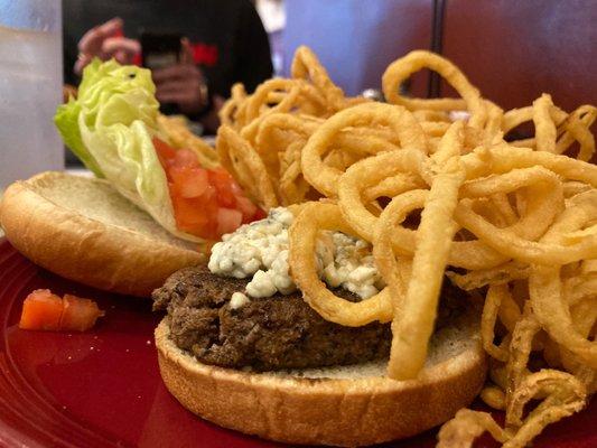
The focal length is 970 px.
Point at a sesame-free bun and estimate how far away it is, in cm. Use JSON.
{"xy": [330, 393], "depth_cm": 32.1}
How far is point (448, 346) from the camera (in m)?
0.349
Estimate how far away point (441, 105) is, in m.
0.449
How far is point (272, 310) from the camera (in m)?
0.330
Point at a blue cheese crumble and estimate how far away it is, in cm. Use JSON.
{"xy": [271, 259], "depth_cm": 33.8}
